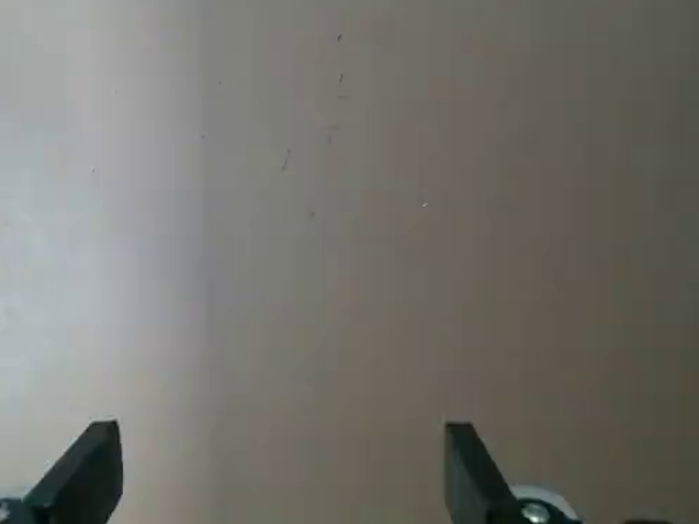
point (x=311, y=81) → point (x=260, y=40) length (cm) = 6.2
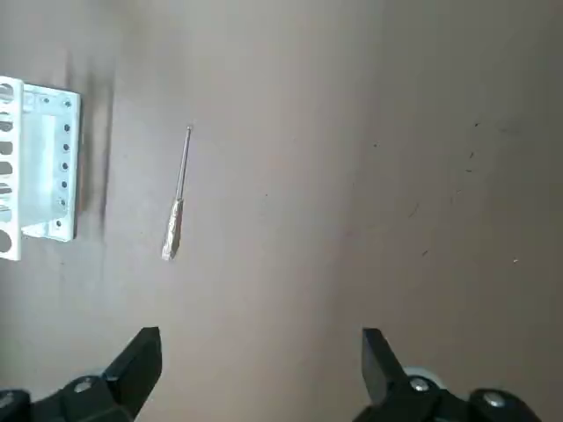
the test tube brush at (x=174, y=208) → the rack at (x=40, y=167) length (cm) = 19.9
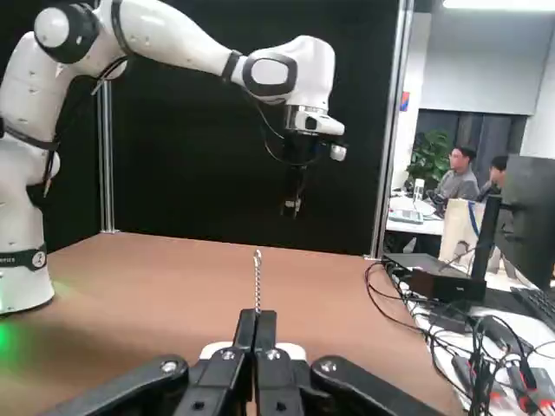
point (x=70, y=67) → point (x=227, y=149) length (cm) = 73.1
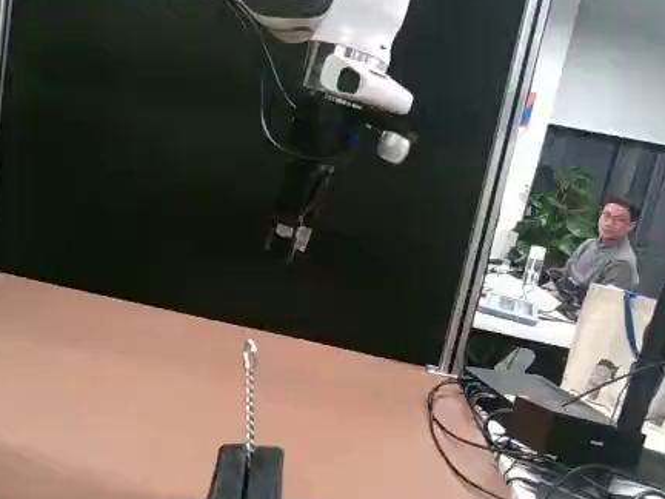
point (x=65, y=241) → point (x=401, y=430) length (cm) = 91.9
